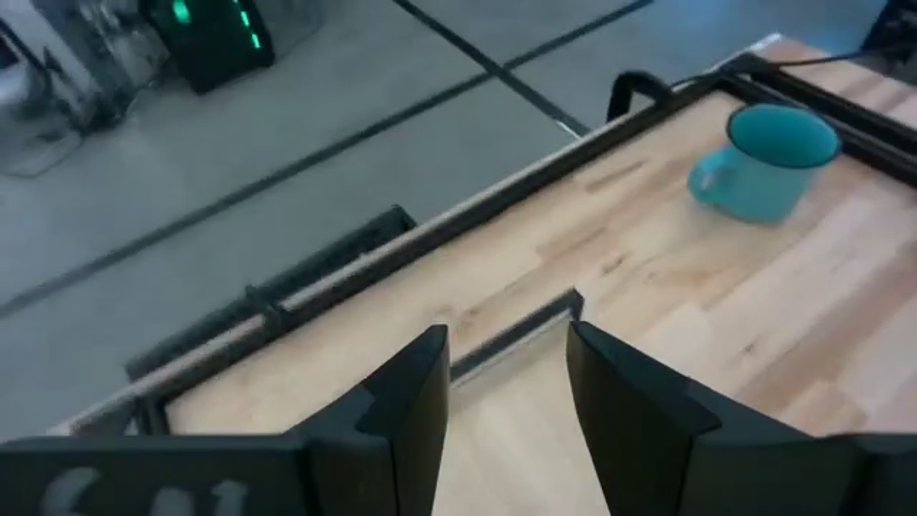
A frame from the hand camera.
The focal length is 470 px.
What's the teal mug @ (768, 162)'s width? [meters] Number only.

0.102

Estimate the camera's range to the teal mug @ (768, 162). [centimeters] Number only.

47.8

